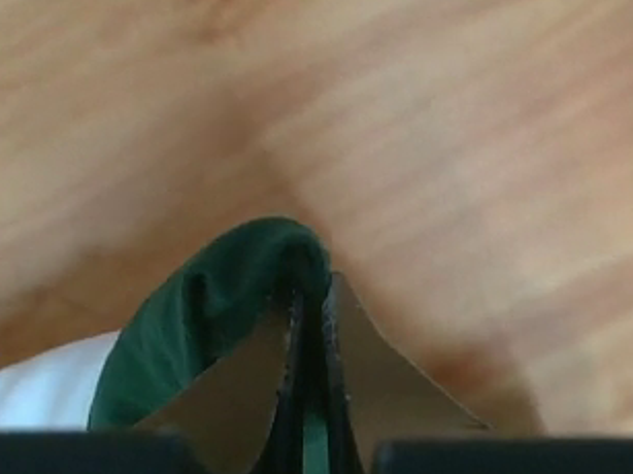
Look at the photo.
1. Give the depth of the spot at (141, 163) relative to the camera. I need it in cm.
The depth is 30.3 centimetres.
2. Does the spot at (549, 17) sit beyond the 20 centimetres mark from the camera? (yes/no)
yes
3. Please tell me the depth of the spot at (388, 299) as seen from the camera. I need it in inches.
Close to 12.6 inches.
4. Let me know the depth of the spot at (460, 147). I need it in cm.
I'd estimate 30.3 centimetres.
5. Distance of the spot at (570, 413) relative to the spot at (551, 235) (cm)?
I get 7.9 centimetres.
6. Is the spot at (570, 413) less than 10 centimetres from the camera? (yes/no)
no
